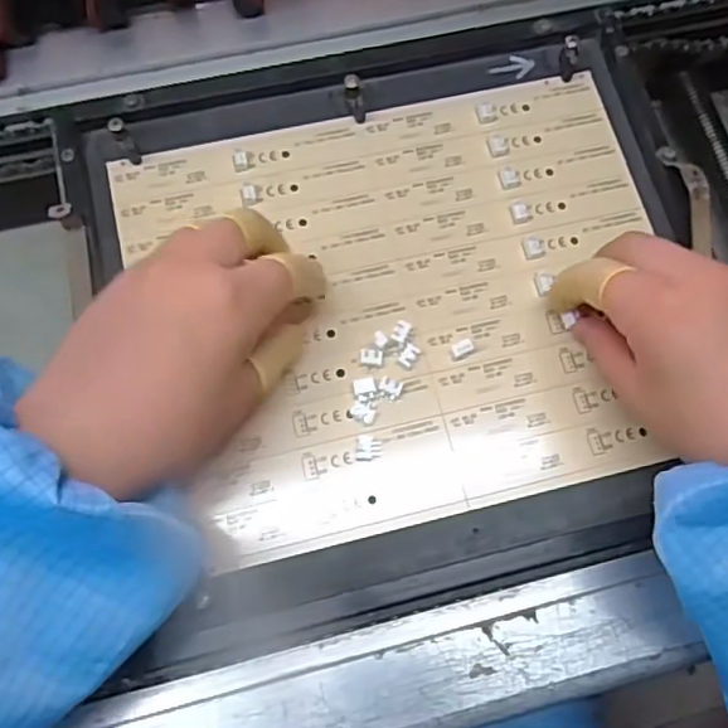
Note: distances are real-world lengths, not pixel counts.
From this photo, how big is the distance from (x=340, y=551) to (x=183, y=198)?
189 millimetres

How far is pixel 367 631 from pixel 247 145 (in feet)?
0.791

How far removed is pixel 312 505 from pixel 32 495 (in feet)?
0.466

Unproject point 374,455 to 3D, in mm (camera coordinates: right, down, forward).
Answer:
(5, 42, 332)

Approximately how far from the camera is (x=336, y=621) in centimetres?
31.4

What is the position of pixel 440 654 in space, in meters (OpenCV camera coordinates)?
(0.031, 0.119, 0.301)

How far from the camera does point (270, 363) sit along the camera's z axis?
30.3 centimetres

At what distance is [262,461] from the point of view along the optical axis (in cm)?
32.9

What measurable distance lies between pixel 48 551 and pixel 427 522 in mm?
160

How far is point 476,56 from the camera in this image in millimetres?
393

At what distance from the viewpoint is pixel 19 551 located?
0.229 meters

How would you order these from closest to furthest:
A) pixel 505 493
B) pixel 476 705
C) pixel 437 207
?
pixel 476 705, pixel 505 493, pixel 437 207

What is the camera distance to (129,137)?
365 mm

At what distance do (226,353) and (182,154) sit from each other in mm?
157

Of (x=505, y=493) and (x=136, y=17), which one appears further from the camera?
(x=136, y=17)

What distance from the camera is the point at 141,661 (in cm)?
30.1

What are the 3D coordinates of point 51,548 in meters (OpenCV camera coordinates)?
(-0.100, 0.059, 0.234)

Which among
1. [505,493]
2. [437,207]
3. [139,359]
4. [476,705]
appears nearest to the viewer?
[139,359]

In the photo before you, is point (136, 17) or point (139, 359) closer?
point (139, 359)

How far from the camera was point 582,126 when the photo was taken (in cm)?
38.6

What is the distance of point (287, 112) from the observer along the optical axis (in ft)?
1.243

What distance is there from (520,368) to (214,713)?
0.200m

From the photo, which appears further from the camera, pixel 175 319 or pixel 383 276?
pixel 383 276
